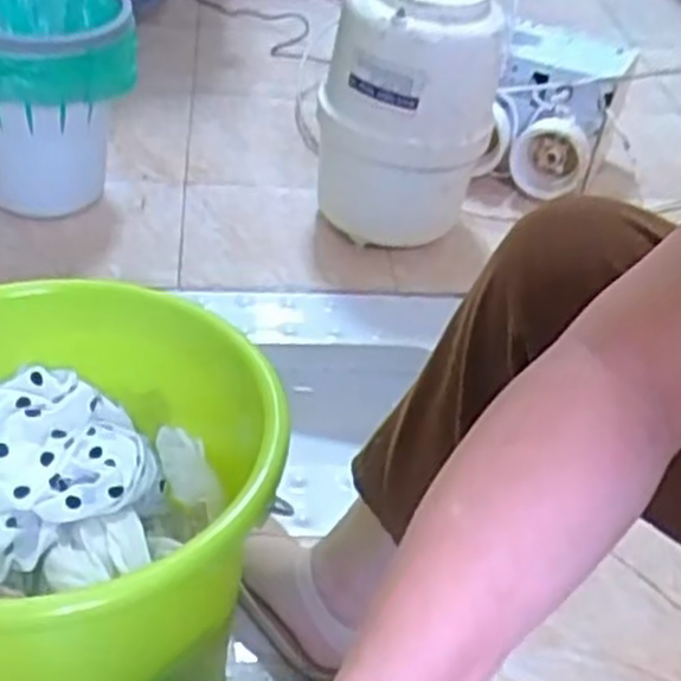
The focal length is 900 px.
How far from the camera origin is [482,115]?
4.147 ft

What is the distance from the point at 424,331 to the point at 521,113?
1.457ft

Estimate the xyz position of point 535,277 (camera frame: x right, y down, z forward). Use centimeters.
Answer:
(10.9, -3.4, 51.5)

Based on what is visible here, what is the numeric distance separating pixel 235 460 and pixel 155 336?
14.8cm

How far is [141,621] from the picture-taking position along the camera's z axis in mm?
521

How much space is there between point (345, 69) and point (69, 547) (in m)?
0.77

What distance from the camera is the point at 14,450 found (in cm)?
67.0

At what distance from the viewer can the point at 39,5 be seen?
1.28 metres

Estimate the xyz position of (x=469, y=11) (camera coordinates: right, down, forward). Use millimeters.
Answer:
(156, -398, 1165)

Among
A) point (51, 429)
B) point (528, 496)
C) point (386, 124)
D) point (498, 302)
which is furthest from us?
point (386, 124)

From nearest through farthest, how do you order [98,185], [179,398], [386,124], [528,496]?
1. [528,496]
2. [179,398]
3. [386,124]
4. [98,185]

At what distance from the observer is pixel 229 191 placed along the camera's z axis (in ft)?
4.70

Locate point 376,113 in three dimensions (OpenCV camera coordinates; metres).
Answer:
(0.043, -0.282, 1.178)

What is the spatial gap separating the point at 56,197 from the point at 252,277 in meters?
0.35

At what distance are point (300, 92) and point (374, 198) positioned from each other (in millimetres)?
540

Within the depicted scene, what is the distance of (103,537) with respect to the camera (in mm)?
644

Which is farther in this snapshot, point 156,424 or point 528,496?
point 156,424

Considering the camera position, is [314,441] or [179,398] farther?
[314,441]

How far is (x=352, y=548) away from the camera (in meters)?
0.73

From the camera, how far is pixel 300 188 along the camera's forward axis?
144.8cm

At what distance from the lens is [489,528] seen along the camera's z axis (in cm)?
32.9

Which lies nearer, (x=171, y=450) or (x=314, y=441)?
(x=171, y=450)

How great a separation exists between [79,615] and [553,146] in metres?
1.15
